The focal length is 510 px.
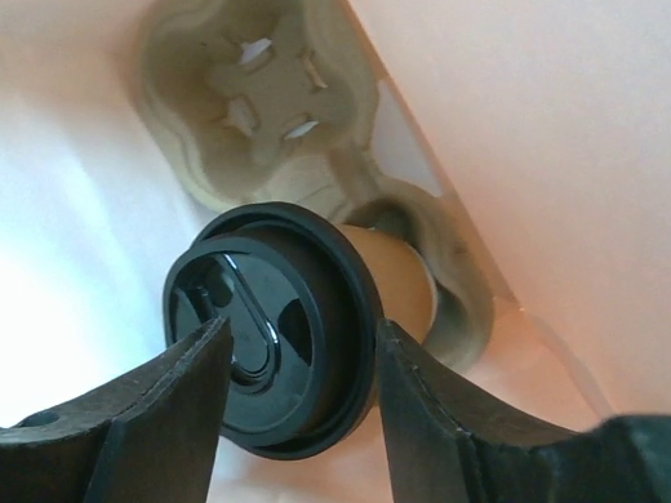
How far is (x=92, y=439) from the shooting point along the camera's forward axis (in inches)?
2.39

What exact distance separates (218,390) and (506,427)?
78 millimetres

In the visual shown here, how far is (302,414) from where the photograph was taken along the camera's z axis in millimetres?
179

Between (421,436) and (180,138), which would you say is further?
(180,138)

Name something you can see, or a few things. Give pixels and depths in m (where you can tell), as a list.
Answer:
- takeout coffee (284, 303): 0.181 m
- pulp cup carrier (245, 103)

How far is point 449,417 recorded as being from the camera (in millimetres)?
78

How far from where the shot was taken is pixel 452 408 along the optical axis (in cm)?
8.3

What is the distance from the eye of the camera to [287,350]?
0.594 feet

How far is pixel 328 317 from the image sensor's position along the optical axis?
175mm

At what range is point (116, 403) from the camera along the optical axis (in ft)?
0.272

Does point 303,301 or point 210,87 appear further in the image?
point 210,87

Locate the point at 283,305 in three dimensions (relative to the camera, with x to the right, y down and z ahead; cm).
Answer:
(-1.9, 1.9, 18.2)

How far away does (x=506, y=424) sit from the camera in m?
0.074

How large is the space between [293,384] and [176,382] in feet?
0.302

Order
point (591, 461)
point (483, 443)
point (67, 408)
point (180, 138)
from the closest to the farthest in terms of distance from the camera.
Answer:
point (591, 461) → point (483, 443) → point (67, 408) → point (180, 138)

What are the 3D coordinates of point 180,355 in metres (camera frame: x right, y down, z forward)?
(-0.034, 0.023, 0.109)

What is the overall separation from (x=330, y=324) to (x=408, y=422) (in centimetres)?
8.5

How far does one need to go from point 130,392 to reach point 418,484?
0.052 m
